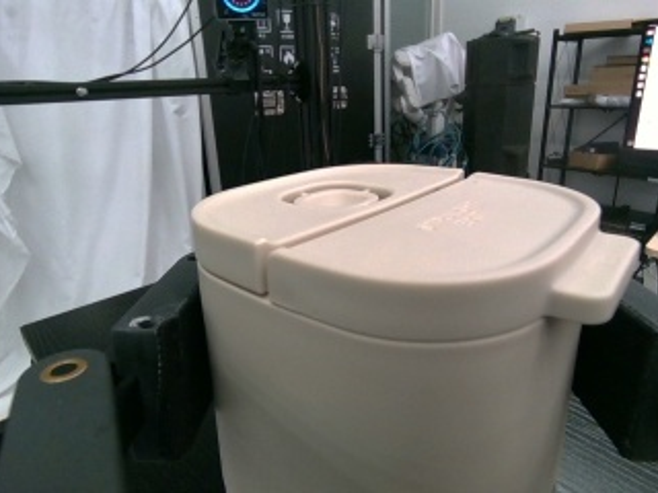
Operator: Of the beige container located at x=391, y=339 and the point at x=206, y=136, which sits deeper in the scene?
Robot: the point at x=206, y=136
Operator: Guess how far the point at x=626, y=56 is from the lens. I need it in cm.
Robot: roughly 236.6 centimeters
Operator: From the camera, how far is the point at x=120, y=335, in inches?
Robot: roughly 2.8 inches
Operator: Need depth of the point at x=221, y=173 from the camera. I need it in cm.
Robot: roughly 190.7 centimeters
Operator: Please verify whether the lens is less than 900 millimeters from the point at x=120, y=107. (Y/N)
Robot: N
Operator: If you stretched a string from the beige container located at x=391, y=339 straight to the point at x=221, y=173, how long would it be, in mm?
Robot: roughly 1938 millimeters
